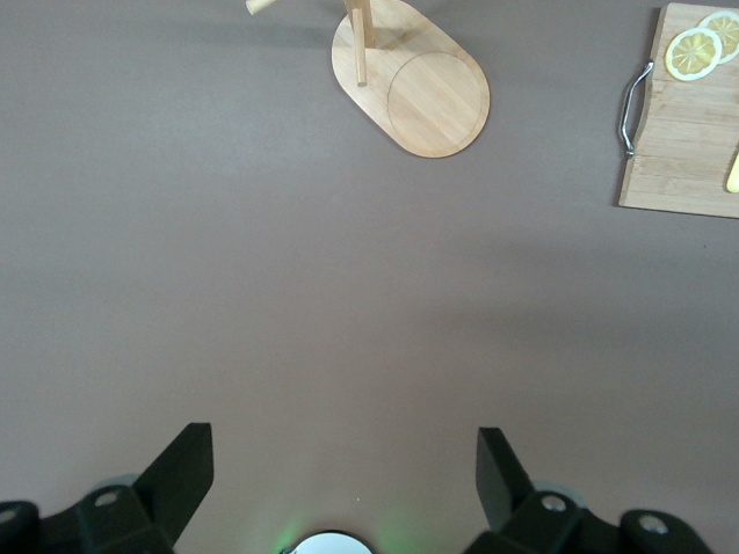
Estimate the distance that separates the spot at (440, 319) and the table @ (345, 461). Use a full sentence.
The Euclidean distance from the spot at (440, 319) to the table @ (345, 461) measures 27.0 centimetres.
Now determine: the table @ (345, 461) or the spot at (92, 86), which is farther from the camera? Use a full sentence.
From the camera's viewpoint, the farther of the table @ (345, 461) and the spot at (92, 86) is the table @ (345, 461).
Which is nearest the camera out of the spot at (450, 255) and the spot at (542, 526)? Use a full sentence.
For the spot at (450, 255) versus the spot at (542, 526), closer to the camera is the spot at (542, 526).
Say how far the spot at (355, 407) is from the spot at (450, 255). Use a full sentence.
Going straight from the spot at (355, 407) to the spot at (450, 255) covers 26.6 centimetres.
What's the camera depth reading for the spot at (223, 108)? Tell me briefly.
The camera depth at the spot at (223, 108) is 59.1 centimetres.
